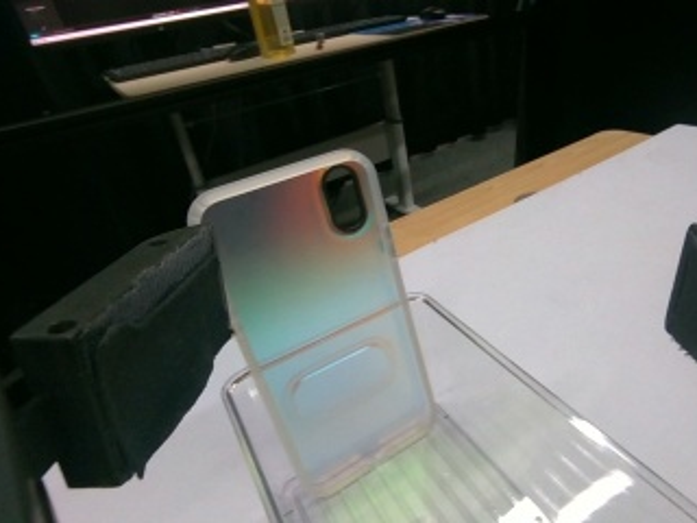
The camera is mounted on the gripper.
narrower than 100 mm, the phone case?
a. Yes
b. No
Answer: a
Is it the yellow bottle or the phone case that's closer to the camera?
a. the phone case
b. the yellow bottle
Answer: a
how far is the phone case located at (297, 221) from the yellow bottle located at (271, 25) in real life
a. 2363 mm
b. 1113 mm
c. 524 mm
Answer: b
